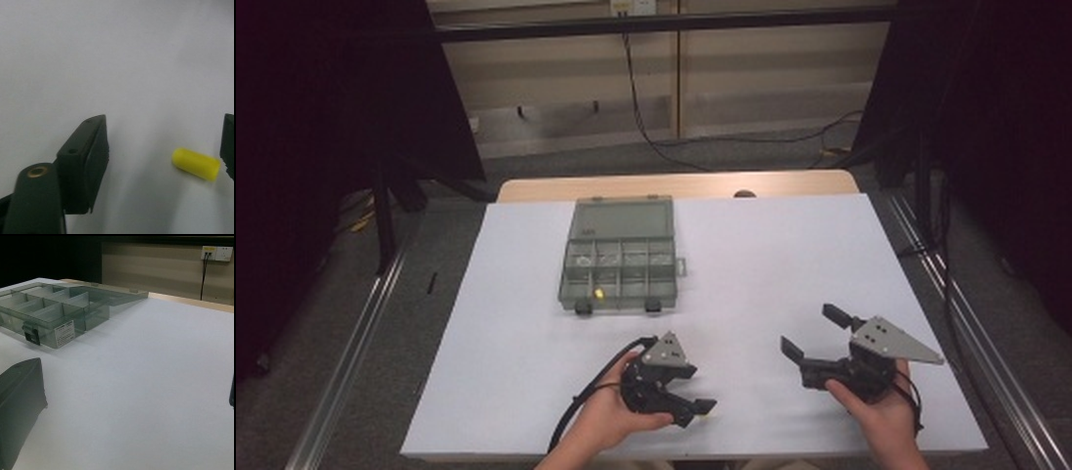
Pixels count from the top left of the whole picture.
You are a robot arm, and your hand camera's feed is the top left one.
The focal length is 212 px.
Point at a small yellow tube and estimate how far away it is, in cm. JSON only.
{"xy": [196, 164], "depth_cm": 11.5}
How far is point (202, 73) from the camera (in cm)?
16.3
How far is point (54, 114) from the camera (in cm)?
12.2
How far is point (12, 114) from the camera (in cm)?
11.7
